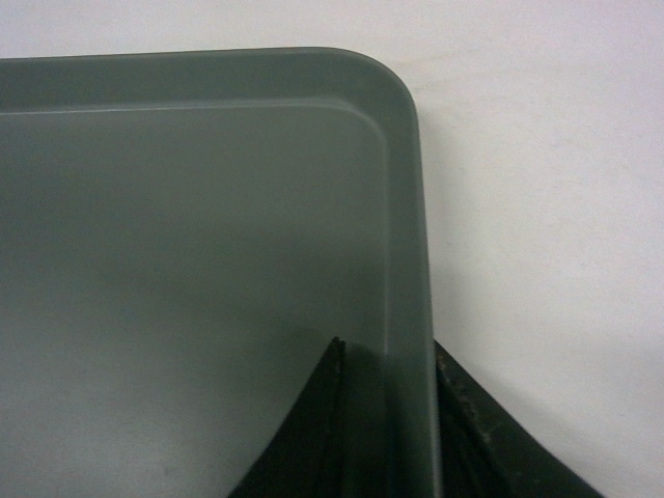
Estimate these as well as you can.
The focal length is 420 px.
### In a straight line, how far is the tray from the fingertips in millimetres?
62 mm

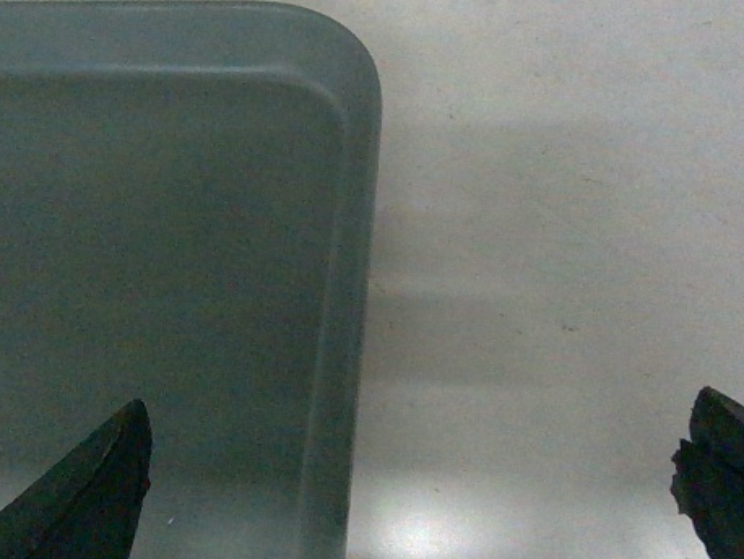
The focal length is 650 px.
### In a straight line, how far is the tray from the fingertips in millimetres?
96 mm

